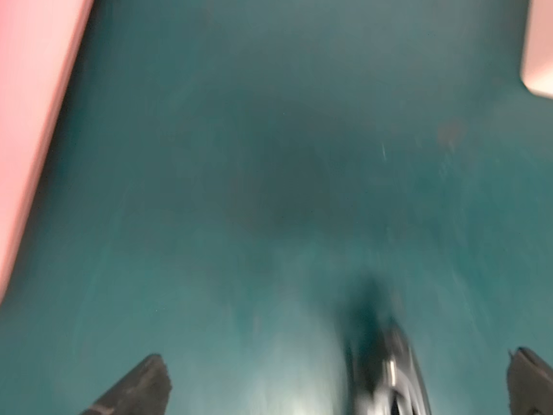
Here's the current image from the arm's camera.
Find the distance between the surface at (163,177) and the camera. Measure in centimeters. Around 19.0 centimeters.
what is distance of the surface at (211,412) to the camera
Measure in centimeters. Around 17.8 centimeters.
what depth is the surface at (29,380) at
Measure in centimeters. Around 18.6 centimeters.
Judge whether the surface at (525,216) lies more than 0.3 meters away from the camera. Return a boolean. False
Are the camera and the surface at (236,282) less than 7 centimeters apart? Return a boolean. False
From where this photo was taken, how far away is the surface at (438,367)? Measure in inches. Around 6.7 inches.
